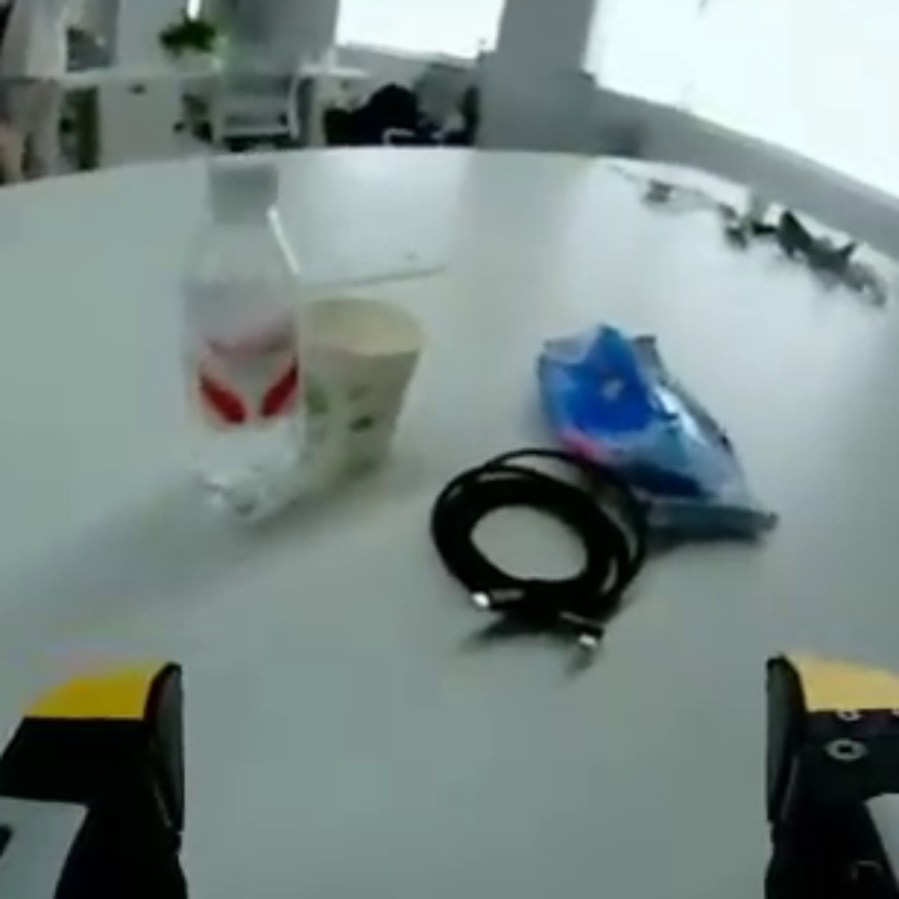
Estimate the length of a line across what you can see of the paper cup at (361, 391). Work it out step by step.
Real span ≈ 9.9 cm
Endpoints: (361, 300), (361, 472)
Span in pixels = 472 − 300 = 172 px
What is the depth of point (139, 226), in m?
0.642
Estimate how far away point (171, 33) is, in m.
2.858
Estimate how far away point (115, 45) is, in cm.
392.8
